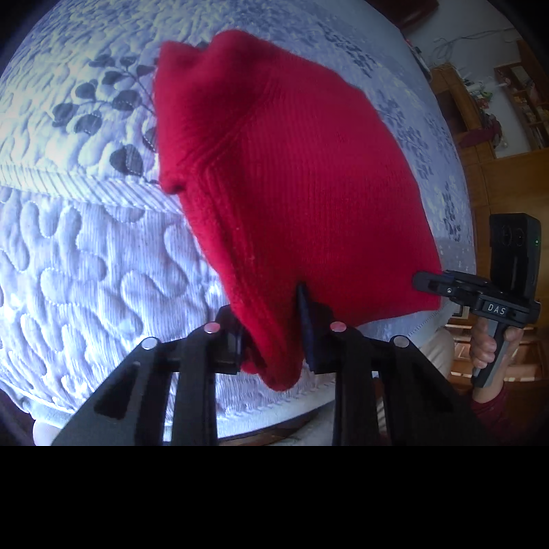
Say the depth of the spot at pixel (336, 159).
0.150 m
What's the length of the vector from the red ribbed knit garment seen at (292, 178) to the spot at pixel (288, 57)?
0.156 m
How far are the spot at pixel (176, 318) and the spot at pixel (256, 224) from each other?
0.069 m
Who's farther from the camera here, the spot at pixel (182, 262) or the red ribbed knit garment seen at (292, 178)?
The red ribbed knit garment seen at (292, 178)
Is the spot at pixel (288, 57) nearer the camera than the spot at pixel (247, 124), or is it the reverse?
The spot at pixel (247, 124)
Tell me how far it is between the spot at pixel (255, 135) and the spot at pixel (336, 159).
0.066 m
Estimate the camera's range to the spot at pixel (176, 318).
0.101 m
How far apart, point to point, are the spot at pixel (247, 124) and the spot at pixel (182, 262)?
0.093 m
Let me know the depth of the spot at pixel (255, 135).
0.122 m
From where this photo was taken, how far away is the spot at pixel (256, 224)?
0.111 m
